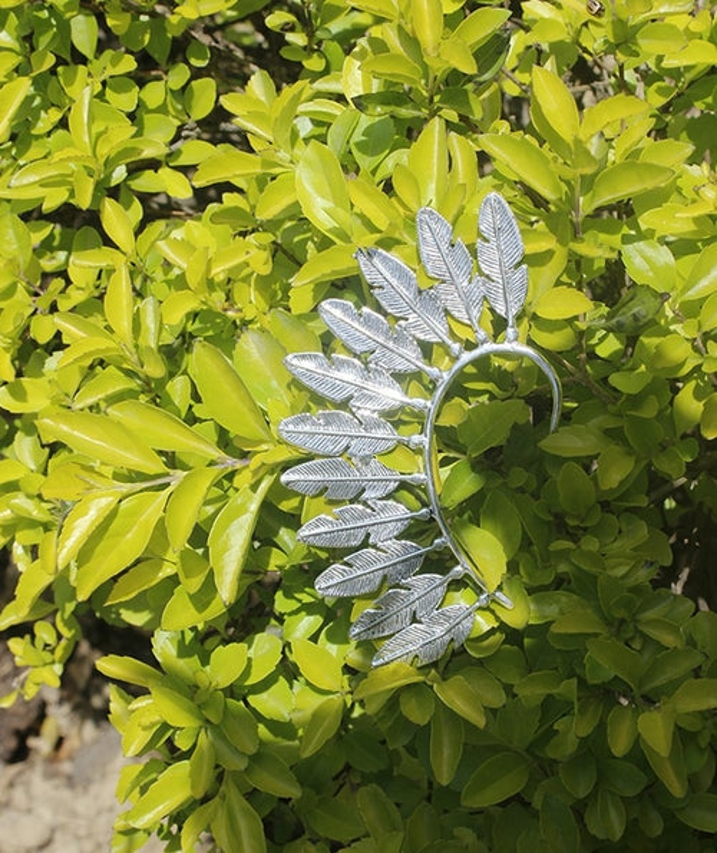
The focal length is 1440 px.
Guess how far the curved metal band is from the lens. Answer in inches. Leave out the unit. 12.2
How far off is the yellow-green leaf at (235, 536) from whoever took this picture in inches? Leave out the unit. 12.3
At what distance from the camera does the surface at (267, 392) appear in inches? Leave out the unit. 13.1
